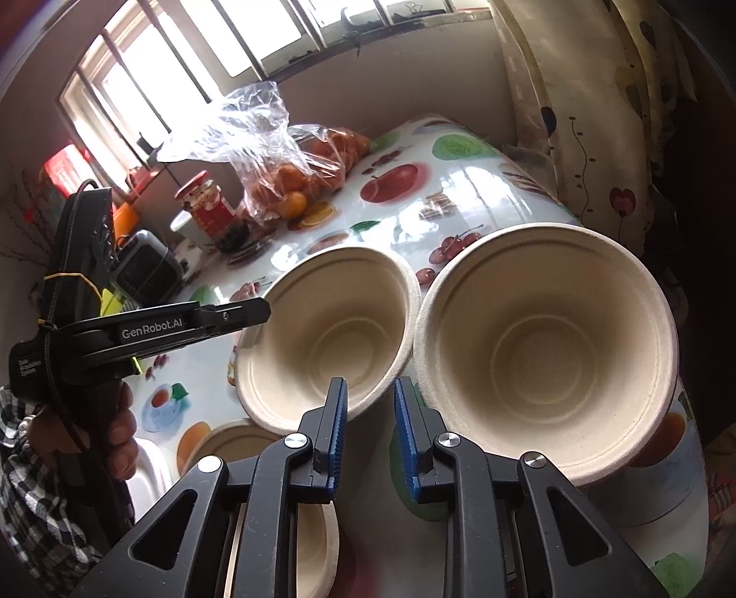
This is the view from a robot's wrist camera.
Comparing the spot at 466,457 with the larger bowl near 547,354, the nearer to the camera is the spot at 466,457.
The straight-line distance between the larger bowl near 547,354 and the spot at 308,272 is 6.5 in.
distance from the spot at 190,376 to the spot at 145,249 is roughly 10.7 in
